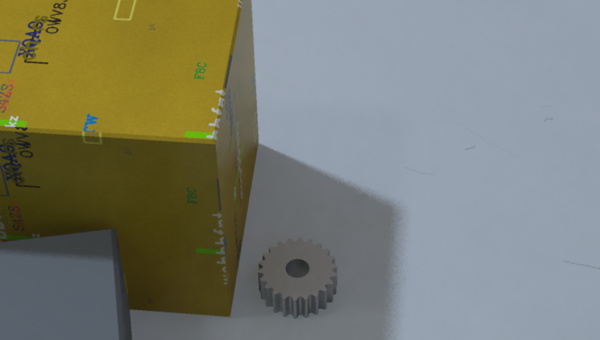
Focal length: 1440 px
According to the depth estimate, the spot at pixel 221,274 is 39.8 cm from the camera.
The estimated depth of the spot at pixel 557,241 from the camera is 43.1 cm.
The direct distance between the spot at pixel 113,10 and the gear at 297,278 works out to 9.2 cm.
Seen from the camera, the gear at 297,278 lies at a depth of 41.2 cm.
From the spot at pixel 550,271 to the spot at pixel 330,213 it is 6.8 cm.
